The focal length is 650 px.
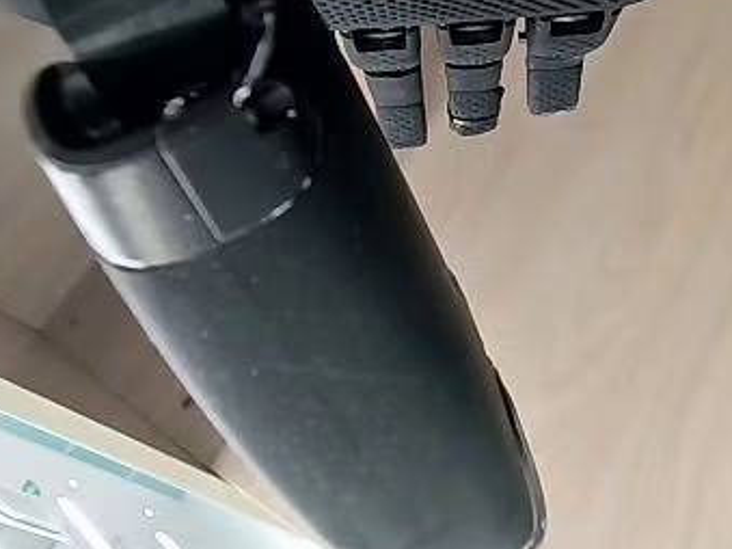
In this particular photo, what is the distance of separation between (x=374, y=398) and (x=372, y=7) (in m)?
0.05

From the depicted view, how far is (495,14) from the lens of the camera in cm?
8.2

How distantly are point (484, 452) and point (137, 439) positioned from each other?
0.43 m

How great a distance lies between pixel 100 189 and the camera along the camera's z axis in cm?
6.1

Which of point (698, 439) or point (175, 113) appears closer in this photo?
point (175, 113)

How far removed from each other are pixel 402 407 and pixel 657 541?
386 mm

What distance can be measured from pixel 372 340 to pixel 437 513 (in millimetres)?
28

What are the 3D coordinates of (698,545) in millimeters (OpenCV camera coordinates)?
(194, 156, 392)

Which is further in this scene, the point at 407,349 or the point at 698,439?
the point at 698,439

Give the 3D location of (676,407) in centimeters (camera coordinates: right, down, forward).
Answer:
(19.9, 8.4, 42.1)

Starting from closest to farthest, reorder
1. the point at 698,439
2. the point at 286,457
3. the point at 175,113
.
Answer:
the point at 175,113 < the point at 286,457 < the point at 698,439

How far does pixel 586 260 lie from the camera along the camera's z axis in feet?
1.54

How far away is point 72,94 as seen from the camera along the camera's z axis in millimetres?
62

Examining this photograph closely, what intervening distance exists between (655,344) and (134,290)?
429 mm

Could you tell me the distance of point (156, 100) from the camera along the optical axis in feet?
0.20

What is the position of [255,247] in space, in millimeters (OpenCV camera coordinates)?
(-11, -3, 66)

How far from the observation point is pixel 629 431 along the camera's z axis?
42.2 cm

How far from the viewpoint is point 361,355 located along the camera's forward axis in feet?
0.24

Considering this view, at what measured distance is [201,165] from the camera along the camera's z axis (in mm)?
60

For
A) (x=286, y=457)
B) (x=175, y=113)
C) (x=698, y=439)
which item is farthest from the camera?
(x=698, y=439)

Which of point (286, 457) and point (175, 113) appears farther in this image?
point (286, 457)

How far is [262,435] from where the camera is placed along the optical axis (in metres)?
0.08
